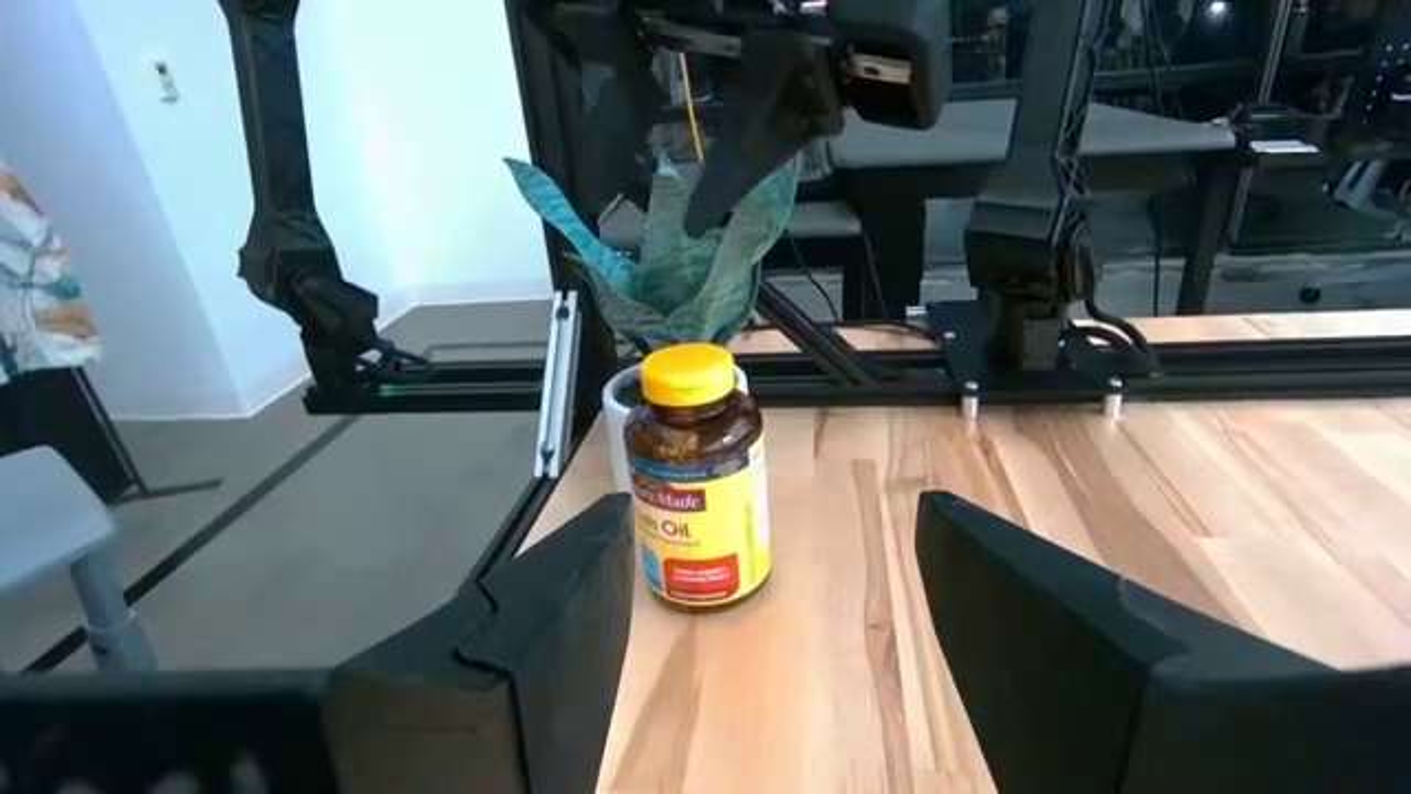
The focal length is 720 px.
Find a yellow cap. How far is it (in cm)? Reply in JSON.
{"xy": [688, 371], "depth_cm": 33.6}
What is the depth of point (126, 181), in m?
2.270
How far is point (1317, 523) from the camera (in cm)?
40.4
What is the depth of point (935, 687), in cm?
32.5
